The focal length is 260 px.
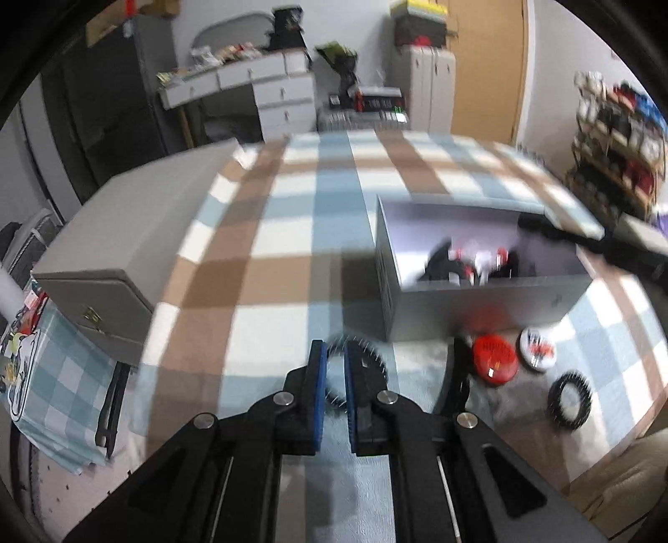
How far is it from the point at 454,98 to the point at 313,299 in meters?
2.12

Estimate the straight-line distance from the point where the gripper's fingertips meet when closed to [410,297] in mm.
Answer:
52

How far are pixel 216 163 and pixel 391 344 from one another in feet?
1.23

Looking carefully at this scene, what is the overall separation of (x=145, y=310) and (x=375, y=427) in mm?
296

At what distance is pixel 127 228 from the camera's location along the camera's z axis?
24.5 centimetres

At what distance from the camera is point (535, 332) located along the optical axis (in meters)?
0.17

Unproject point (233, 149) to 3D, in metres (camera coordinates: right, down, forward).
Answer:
(-0.187, -0.253, 0.403)

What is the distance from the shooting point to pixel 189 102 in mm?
1224

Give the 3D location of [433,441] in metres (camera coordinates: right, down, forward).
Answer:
(0.030, 0.046, 0.062)

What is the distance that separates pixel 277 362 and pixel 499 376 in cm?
16.1

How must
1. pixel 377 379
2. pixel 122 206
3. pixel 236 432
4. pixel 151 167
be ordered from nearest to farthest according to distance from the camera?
1. pixel 236 432
2. pixel 377 379
3. pixel 122 206
4. pixel 151 167

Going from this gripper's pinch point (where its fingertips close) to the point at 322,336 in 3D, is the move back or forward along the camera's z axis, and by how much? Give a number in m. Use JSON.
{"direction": "forward", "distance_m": 0.059}

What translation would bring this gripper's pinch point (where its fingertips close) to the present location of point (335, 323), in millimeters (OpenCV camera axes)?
(1, -6, 66)

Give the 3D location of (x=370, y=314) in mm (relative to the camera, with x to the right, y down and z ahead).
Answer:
(28, 22, 200)

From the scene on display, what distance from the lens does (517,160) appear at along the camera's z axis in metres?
0.43

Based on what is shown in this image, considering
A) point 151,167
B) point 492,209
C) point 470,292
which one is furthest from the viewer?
point 151,167

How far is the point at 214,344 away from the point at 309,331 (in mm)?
79

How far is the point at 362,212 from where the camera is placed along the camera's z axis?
29.1 centimetres

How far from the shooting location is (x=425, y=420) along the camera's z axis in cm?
6.5

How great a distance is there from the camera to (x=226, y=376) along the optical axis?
6.66 inches

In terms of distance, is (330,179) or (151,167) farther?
(151,167)

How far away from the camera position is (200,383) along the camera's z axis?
165 mm

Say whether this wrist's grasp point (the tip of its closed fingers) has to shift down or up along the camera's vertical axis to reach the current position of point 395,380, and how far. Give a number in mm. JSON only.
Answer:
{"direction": "down", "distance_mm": 30}

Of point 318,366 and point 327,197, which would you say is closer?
point 318,366

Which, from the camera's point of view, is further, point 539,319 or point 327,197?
point 327,197

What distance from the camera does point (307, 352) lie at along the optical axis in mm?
181

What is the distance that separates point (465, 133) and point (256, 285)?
7.295 ft
